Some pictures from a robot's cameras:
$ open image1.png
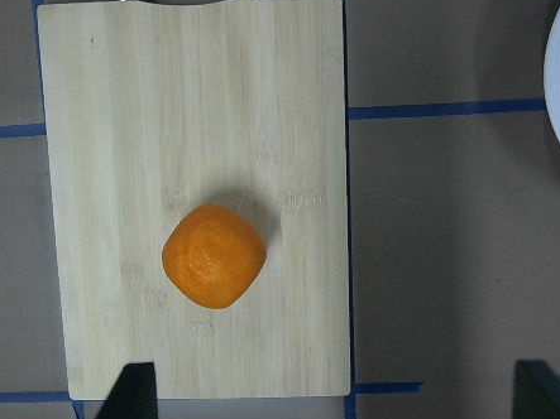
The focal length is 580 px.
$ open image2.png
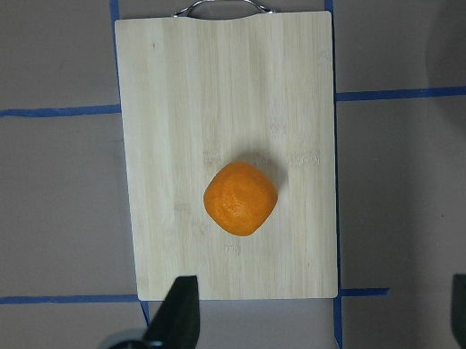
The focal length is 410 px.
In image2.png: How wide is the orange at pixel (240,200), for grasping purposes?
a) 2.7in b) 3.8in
a
